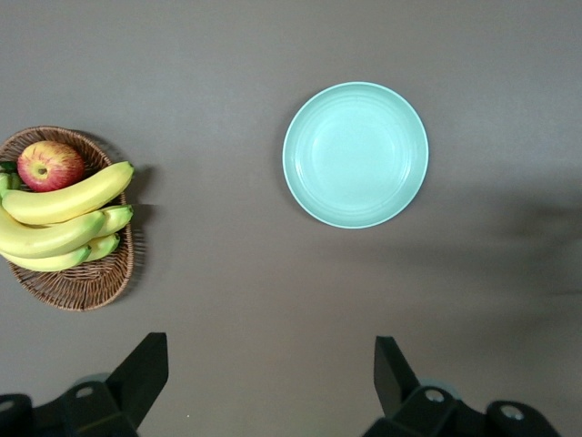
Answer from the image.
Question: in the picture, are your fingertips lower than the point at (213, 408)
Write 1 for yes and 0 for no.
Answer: 0

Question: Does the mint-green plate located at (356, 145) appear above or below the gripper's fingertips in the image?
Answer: above

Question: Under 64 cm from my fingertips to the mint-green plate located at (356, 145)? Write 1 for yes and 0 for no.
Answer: 1

